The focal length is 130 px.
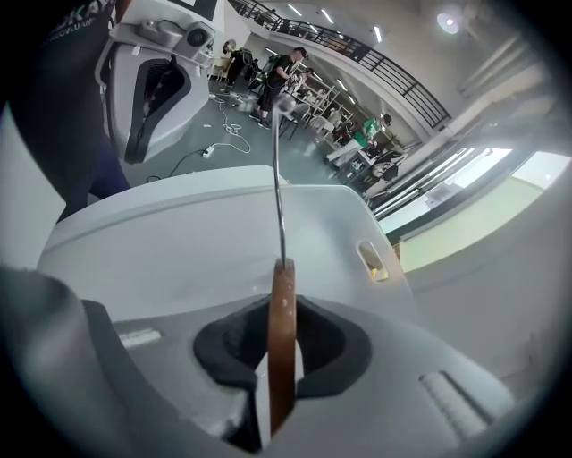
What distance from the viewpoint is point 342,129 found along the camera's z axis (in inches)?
146.66

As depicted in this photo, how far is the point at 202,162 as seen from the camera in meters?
1.23

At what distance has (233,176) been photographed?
41.0 cm

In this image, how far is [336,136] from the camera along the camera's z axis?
3921 mm

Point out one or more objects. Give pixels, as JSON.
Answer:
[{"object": "bar", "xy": [281, 340]}, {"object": "hook wire", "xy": [279, 197]}]

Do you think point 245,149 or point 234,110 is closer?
point 245,149

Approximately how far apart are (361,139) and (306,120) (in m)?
2.17

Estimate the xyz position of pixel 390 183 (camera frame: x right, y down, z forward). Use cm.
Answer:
(277.1, -115.6, 302.3)

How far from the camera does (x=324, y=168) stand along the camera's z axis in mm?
2835

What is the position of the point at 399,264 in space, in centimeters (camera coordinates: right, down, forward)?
(19.0, 6.4, 18.6)

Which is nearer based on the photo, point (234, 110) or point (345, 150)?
point (234, 110)

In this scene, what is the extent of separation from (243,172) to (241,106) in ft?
9.51

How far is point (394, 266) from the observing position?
19.1 cm

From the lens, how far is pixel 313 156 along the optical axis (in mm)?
2790

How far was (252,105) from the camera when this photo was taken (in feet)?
7.18

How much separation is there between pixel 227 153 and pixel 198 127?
67.0cm

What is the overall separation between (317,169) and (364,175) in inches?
60.53

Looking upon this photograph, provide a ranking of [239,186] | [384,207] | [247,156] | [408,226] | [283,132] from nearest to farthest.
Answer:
1. [239,186]
2. [408,226]
3. [247,156]
4. [384,207]
5. [283,132]
